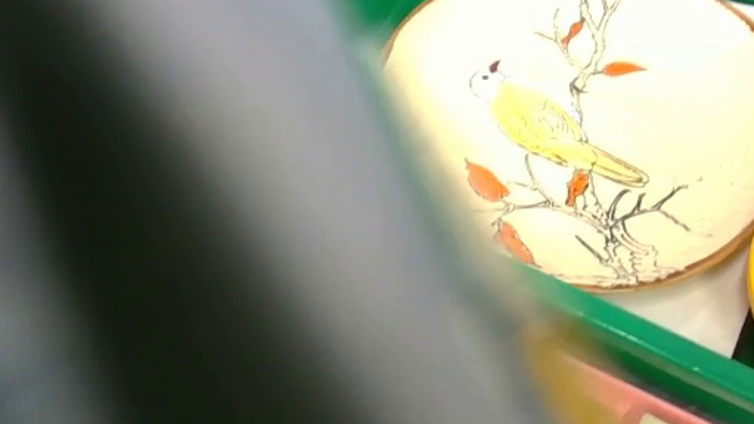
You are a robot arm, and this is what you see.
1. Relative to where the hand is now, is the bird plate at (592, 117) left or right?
right
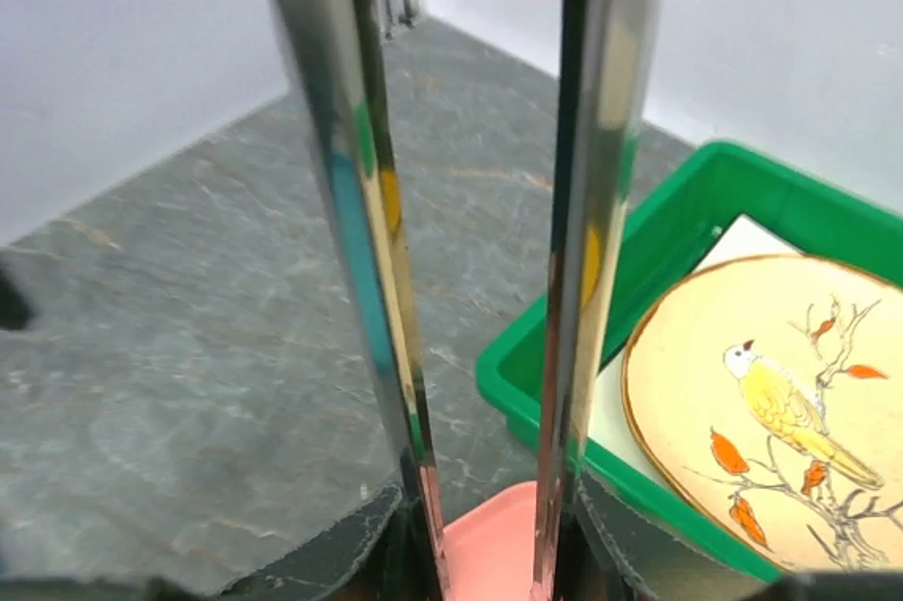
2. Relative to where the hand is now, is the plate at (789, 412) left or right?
right
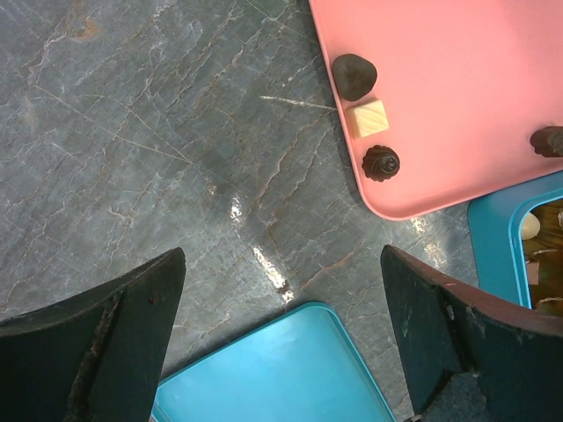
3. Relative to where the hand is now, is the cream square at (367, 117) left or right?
right
